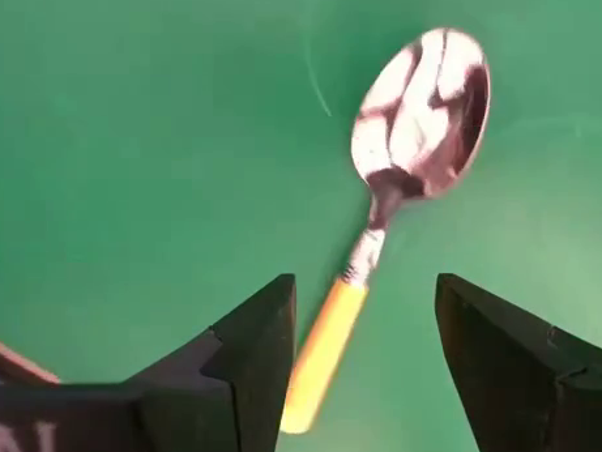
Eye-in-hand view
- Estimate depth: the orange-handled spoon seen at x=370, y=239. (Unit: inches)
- Around 7 in.
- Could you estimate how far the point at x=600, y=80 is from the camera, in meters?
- It's roughly 0.14 m from the lens.
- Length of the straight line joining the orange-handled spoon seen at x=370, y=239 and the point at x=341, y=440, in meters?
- ~0.12 m
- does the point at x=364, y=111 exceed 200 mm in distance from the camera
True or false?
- False
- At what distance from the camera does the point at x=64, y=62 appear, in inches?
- It's 6 in away.
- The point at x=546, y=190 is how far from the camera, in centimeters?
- It's roughly 15 cm from the lens.
